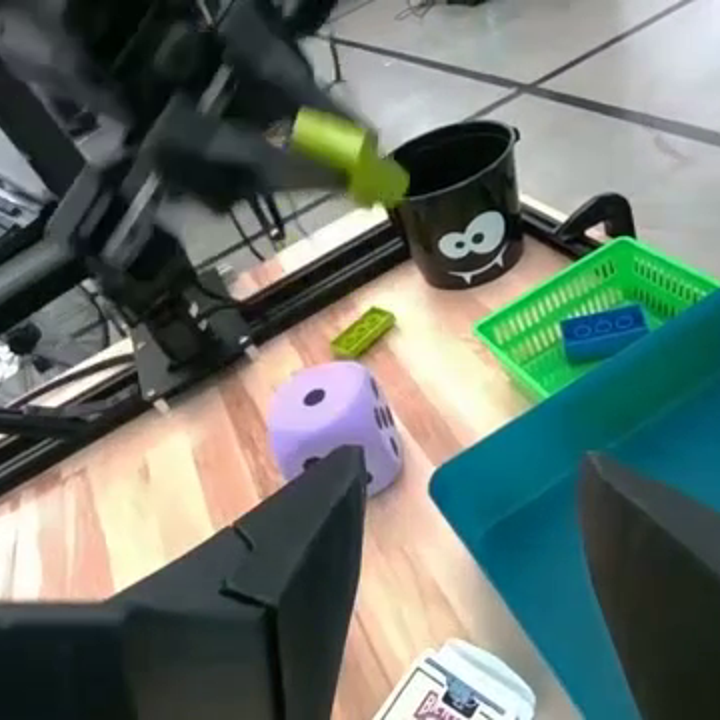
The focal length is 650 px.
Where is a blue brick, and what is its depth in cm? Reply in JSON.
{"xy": [599, 333], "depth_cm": 49.3}
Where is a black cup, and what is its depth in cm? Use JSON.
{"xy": [457, 217], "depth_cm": 59.2}
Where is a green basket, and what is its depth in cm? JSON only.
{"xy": [625, 273], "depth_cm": 53.4}
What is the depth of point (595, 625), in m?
0.369
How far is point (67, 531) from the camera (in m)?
0.584
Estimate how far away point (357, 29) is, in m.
5.142
